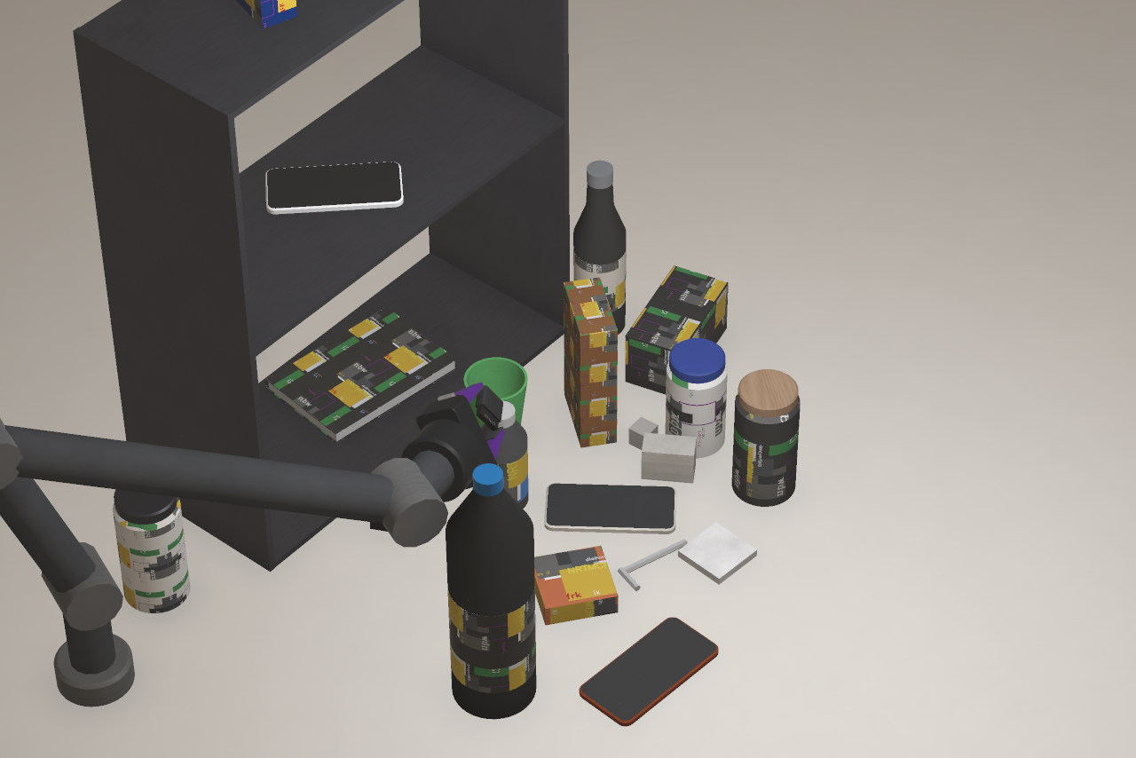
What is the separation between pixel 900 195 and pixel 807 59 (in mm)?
290

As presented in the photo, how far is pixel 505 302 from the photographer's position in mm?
3934

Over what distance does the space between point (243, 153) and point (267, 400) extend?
458mm

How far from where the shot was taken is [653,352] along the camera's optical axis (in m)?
3.79

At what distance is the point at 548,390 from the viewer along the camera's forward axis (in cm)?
383.4

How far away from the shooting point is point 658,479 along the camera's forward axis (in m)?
3.73

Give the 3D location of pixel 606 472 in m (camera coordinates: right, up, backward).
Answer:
(0.043, -0.104, -3.737)

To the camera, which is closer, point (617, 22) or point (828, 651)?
point (828, 651)

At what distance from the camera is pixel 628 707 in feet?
11.39

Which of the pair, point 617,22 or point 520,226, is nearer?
point 520,226

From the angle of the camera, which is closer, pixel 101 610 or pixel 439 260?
pixel 101 610

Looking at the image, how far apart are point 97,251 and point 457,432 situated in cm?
77.0

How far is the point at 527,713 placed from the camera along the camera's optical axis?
347.7 cm

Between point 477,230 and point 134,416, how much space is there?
1.646 ft

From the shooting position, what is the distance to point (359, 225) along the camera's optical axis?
356.0 cm

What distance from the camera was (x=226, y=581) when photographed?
361.7cm

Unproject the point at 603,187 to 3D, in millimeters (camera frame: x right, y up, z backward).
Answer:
(39, 214, -3762)
